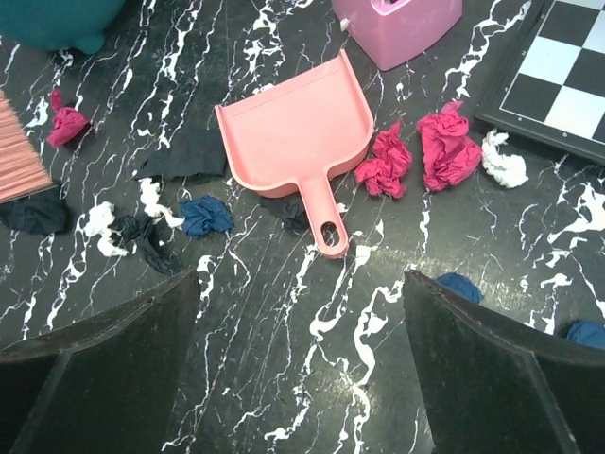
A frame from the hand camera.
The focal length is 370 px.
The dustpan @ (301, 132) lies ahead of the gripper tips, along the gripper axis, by 23.3 centimeters.
